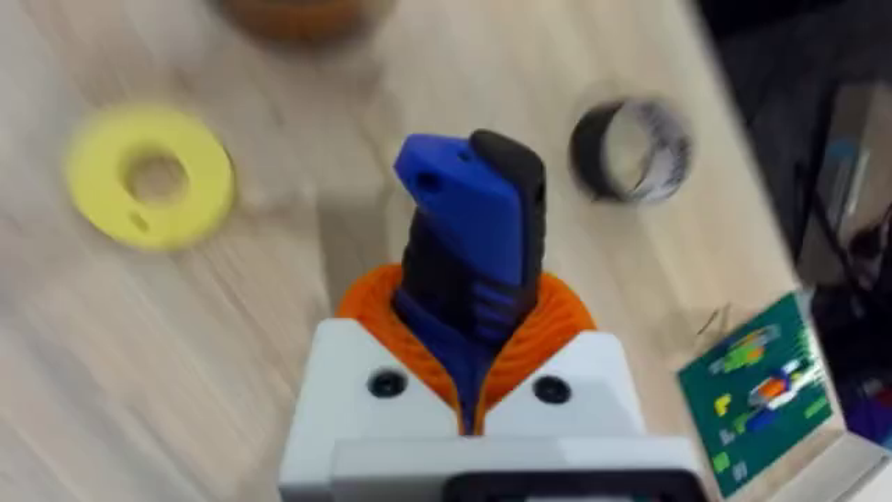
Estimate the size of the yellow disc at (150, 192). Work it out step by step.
True size ≈ 8.8 cm
Endpoints: (150, 106), (150, 248)
Apparent size = 248 - 106 = 142 px
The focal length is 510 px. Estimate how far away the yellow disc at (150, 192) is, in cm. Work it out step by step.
Depth = focal length * true size / apparent size = 510 * 8.8 / 142 = 31.6 cm
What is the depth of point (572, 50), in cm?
41.9
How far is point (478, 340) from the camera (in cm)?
16.0
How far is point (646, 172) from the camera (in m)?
0.410
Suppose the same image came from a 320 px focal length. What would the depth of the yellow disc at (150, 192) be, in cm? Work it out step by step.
Depth = focal length * true size / apparent size = 320 * 8.8 / 142 = 19.8 cm
